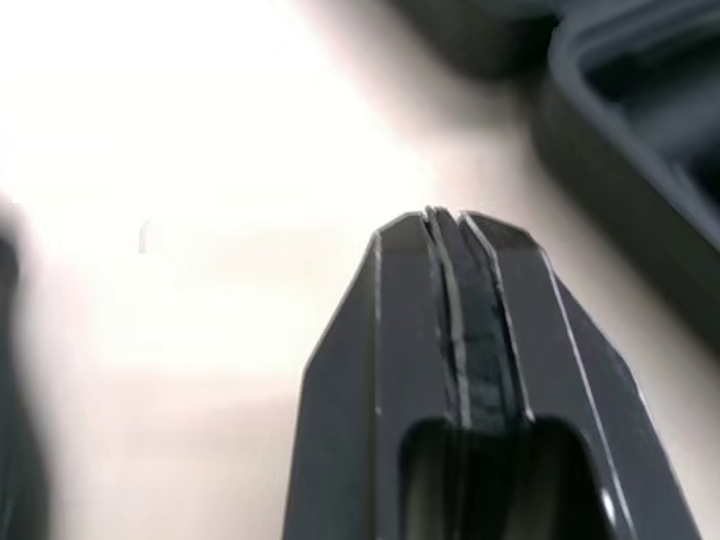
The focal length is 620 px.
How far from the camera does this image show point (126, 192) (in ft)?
0.491

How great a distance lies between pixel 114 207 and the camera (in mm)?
147

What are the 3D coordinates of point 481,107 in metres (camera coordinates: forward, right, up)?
(0.159, 0.031, 0.042)

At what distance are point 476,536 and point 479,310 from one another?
24mm

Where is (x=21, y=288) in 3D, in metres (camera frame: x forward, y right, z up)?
(0.134, -0.070, -0.004)

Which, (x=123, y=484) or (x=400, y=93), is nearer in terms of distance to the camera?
(x=123, y=484)

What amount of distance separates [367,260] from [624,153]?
7.7cm

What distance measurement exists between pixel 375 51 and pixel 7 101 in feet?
0.316

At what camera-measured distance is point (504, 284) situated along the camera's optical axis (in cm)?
6.9

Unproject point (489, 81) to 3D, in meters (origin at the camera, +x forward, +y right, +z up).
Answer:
(0.164, 0.035, 0.051)

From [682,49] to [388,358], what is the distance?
0.135 m

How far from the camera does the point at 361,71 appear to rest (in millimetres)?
169

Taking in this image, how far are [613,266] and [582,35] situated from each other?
5.5 centimetres

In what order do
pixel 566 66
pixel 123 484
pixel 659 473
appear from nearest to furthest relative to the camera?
pixel 659 473 < pixel 123 484 < pixel 566 66

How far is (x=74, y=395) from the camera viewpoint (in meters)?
0.120

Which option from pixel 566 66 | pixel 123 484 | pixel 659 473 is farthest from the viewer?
pixel 566 66

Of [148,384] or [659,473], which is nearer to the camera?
[659,473]

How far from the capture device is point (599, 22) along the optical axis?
14.4cm

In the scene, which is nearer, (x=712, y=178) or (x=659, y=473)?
(x=659, y=473)

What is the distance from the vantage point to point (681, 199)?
4.66 inches

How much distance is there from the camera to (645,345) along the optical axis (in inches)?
4.75

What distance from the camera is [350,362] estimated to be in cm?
6.4
